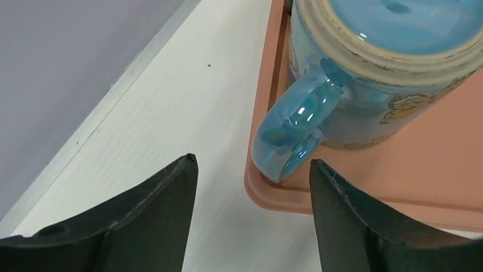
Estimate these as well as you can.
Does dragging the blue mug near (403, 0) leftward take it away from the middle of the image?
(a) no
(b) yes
a
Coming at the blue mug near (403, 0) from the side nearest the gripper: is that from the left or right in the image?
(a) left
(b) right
a
